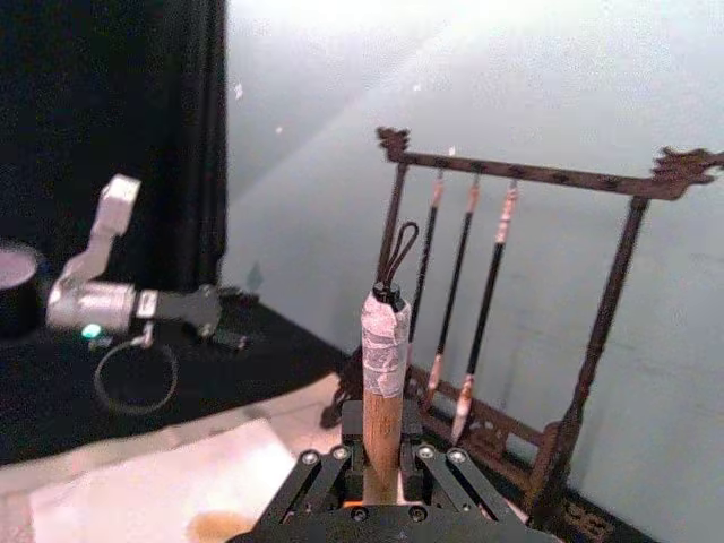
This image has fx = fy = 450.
Judge whether the spot at (x=139, y=275) lies more than 50 cm away from the camera. Answer in JSON. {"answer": true}
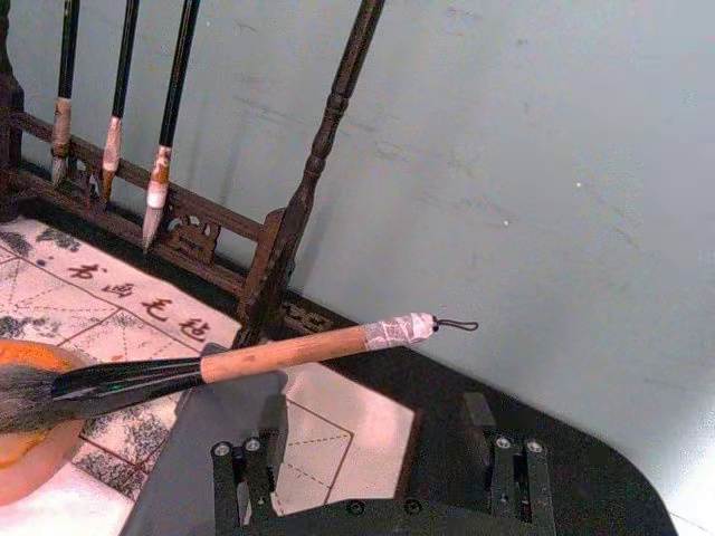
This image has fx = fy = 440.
Judge whether the spot at (x=428, y=171) lies more than 62 cm away from the camera. Answer in JSON. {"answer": false}
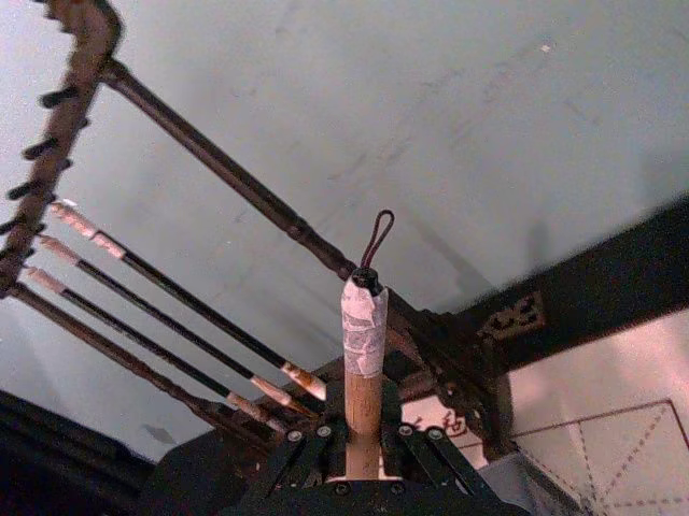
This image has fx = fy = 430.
Judge whether the spot at (x=608, y=274) lies more than 20 cm away from the camera. Answer in JSON. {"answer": true}
